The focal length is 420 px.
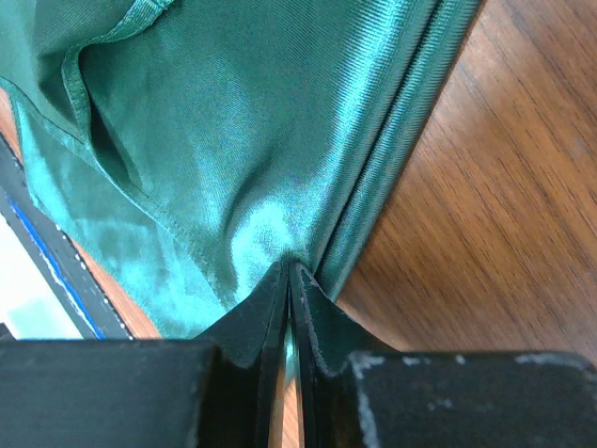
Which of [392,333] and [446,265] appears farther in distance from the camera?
[392,333]

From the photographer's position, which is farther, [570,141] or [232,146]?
[232,146]

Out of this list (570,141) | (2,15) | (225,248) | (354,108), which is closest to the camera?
(570,141)

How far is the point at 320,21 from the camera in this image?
0.10 metres

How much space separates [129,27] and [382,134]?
0.10m

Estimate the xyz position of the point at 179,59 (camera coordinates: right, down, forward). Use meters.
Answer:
(-0.041, -0.057, 0.143)

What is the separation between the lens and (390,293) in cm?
13.0

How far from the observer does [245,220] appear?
151mm

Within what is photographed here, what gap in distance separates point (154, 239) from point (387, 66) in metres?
0.16

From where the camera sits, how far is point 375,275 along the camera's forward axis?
13.1 cm

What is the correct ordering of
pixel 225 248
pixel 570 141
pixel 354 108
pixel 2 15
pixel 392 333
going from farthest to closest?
pixel 2 15 → pixel 225 248 → pixel 392 333 → pixel 354 108 → pixel 570 141

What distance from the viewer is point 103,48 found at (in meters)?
0.17

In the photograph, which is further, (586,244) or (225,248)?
(225,248)

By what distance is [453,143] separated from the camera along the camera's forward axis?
0.10 meters

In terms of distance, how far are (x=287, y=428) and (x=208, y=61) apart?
4.37 inches

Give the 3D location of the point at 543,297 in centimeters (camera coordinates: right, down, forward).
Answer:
(5.8, 1.7, 10.0)

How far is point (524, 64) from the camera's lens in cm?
8.1

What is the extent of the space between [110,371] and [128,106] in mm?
165

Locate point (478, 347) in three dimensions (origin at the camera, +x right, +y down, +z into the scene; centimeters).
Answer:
(1.5, 1.0, 3.4)

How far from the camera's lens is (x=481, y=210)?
100mm

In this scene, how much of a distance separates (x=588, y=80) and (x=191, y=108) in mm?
118

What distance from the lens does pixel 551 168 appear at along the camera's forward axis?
3.40 inches

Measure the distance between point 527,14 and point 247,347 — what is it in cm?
8.0
